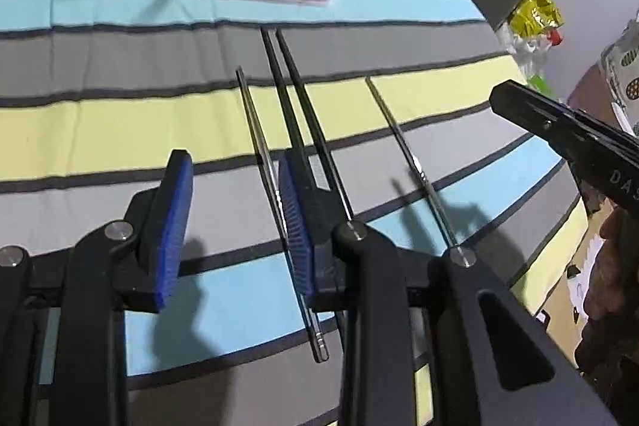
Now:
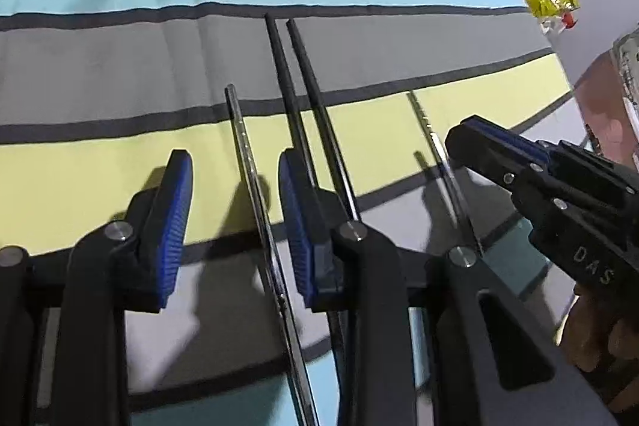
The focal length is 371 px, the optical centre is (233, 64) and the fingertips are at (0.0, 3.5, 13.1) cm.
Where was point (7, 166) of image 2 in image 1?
[98, 116]
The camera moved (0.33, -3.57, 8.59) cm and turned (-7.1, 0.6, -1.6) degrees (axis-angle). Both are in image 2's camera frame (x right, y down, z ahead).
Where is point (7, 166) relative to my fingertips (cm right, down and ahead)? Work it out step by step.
In image 1: (98, 116)
Lens distortion: too large to triangulate
Depth by eye ~ 11.2 cm
Right of the camera ~ -8.1 cm
Down from the camera ~ 3.7 cm
From the fingertips = (right, down, depth) - fingertips = (-8.1, 3.7, 11.2) - (0.0, 3.5, 13.1) = (-8.1, 0.2, -1.9) cm
Would closing now pinch that exact spot? no
